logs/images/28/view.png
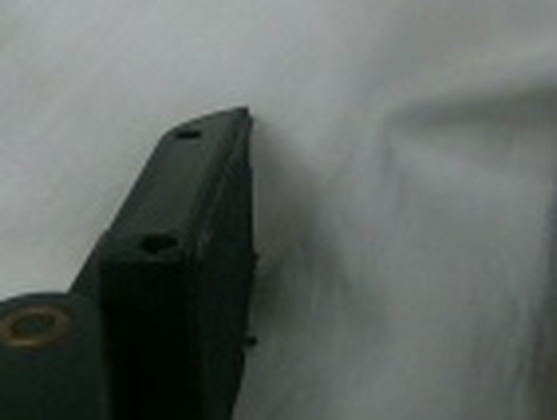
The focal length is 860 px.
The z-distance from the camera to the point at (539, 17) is 9.6 centimetres.
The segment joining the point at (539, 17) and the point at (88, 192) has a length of 5.6 centimetres.
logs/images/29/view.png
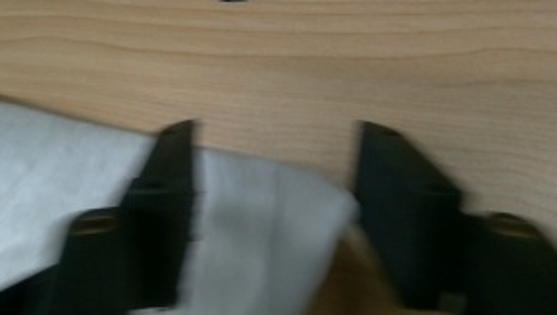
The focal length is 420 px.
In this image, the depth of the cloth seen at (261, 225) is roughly 12.0 centimetres.
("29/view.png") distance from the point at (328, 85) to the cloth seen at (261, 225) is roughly 6.2 centimetres
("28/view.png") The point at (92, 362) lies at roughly 6.5 centimetres from the camera.
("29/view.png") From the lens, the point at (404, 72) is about 15.1 centimetres away.
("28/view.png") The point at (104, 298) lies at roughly 7.2 centimetres from the camera.
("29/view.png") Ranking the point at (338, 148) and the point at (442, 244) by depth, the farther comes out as the point at (338, 148).
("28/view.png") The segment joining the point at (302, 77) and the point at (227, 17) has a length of 1.6 centimetres.
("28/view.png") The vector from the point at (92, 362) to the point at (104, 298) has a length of 0.8 centimetres.
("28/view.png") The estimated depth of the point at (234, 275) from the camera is 8.7 centimetres.
